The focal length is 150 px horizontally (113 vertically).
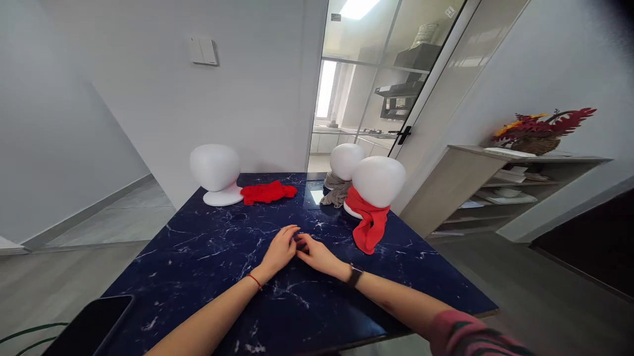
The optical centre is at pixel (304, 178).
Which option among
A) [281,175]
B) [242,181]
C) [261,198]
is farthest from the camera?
[281,175]

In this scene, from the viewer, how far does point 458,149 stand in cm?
95.8

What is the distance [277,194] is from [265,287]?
0.39m

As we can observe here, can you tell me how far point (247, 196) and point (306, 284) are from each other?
16.88 inches

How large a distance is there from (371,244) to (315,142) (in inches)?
119.08

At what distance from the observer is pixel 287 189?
2.242 ft

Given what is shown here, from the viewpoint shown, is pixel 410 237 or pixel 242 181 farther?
pixel 242 181

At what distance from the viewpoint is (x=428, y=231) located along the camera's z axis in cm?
131.4

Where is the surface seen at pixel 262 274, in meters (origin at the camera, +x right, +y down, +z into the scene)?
(-0.087, 0.263, 0.317)

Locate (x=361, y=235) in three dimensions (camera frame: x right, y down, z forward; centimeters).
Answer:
(17.8, 23.6, 48.2)

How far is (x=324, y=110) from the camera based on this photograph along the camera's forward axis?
323.3 cm

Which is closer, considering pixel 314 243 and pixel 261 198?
pixel 314 243

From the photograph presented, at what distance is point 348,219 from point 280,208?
0.851 feet

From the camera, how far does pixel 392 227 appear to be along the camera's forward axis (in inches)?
21.21

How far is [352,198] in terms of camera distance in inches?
22.09

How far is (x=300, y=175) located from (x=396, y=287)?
0.69m

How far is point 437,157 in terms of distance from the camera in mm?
1075

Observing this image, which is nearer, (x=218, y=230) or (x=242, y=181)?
(x=218, y=230)

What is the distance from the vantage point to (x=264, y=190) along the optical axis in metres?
0.66

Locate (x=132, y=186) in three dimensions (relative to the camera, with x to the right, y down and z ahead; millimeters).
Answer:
(-2249, 143, 2009)

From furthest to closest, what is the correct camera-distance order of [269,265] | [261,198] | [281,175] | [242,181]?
[281,175] > [242,181] > [261,198] > [269,265]

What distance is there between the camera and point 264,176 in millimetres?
845

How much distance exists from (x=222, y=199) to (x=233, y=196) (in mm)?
41
